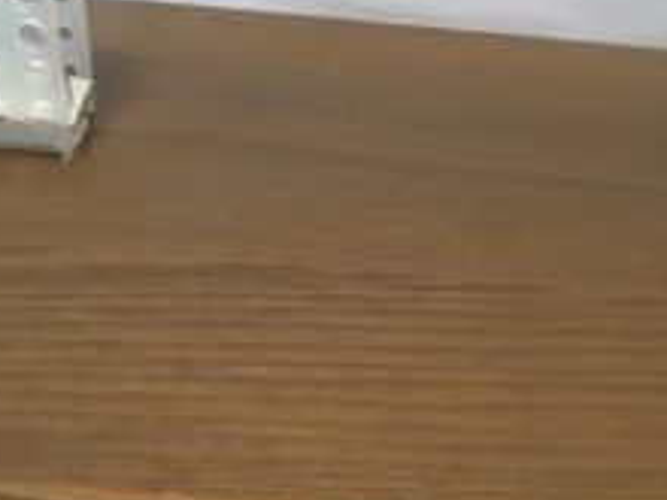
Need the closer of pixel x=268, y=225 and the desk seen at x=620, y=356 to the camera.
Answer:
the desk seen at x=620, y=356
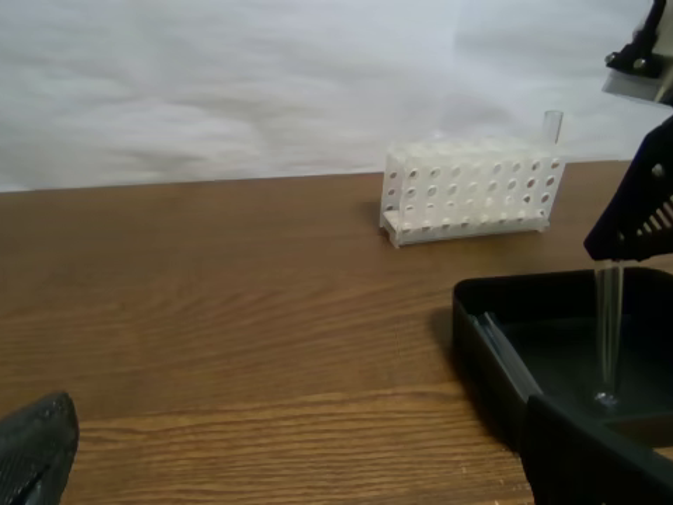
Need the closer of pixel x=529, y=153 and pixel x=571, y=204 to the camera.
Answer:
pixel x=529, y=153
